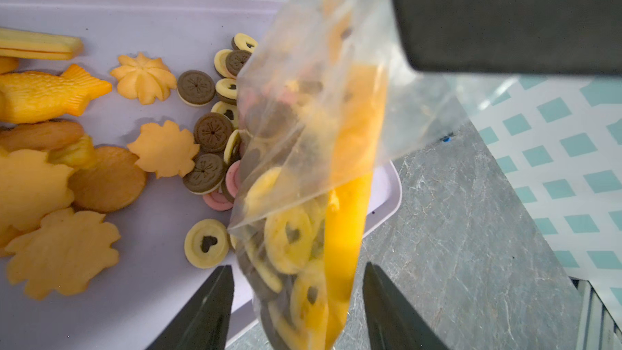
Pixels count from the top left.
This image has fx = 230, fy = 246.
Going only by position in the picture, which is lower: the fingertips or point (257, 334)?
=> point (257, 334)
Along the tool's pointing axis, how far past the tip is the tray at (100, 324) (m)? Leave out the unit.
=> 0.012
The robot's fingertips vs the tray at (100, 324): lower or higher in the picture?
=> higher
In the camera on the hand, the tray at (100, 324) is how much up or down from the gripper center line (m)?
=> down by 0.054
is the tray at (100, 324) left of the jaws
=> yes
